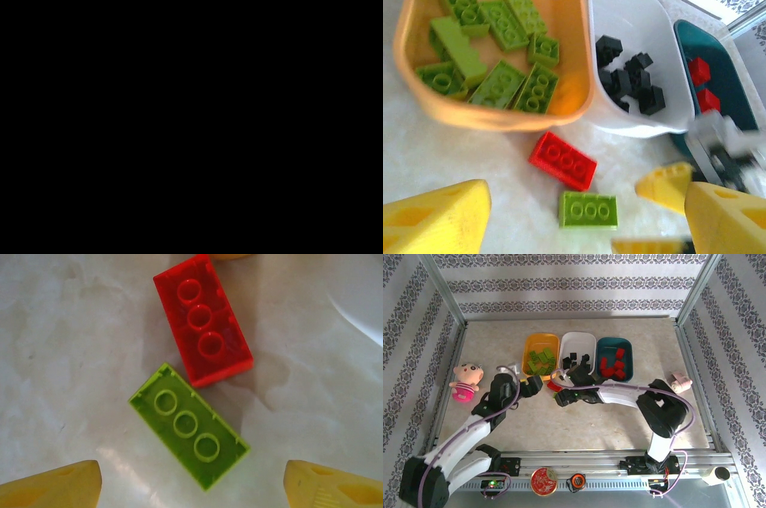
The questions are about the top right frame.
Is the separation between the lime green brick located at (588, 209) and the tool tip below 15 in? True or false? true
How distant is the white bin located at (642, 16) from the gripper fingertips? 15.5 in
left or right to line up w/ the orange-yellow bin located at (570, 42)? left
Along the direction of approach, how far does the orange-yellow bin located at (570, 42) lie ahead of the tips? 9.0 in
